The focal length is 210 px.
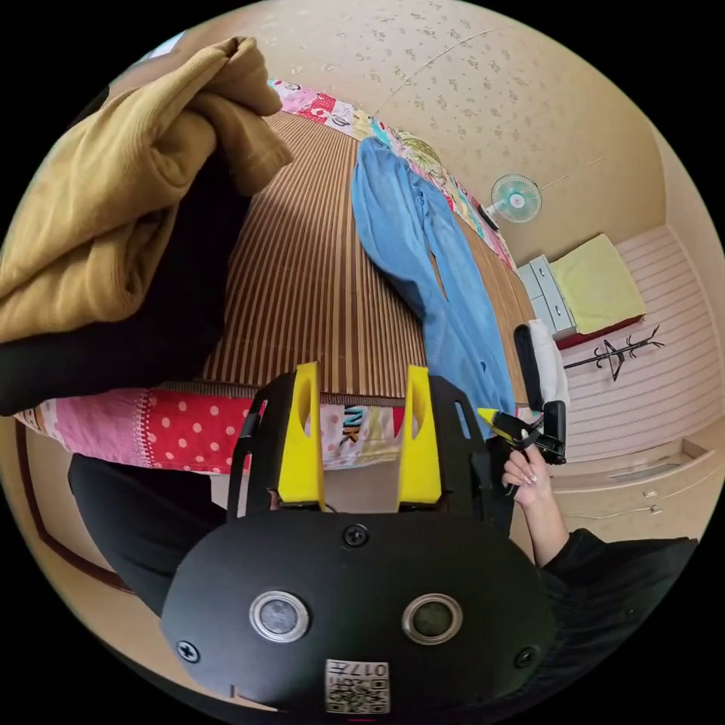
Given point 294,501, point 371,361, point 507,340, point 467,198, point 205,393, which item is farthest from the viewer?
point 467,198

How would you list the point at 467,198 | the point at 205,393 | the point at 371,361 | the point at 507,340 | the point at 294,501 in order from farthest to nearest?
the point at 467,198 → the point at 507,340 → the point at 371,361 → the point at 205,393 → the point at 294,501

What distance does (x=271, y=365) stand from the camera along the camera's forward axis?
0.188m

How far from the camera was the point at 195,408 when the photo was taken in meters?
0.145

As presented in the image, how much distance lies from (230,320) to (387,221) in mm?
331

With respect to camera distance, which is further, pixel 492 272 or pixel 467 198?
pixel 467 198

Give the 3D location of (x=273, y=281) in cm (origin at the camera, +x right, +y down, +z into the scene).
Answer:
(-10.0, -9.7, 21.0)

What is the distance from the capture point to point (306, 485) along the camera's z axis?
6.3cm

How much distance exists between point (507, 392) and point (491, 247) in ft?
2.810

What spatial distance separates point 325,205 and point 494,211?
58.96 inches

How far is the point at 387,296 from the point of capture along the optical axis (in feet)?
1.000

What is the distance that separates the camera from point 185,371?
126 mm

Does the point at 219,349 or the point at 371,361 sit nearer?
the point at 219,349

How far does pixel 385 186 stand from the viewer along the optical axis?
401mm

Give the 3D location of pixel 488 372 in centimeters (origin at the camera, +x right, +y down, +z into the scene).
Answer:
(26.5, 0.6, 41.0)

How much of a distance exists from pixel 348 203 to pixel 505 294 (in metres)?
0.767

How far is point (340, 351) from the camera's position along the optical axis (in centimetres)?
23.4

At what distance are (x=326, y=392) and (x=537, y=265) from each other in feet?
8.190

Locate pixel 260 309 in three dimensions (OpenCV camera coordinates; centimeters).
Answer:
(-10.4, -6.1, 19.5)

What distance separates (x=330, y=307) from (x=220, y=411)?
0.161 metres

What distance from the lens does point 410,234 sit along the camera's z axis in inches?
14.63

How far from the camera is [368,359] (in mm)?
251

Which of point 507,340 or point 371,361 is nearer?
point 371,361
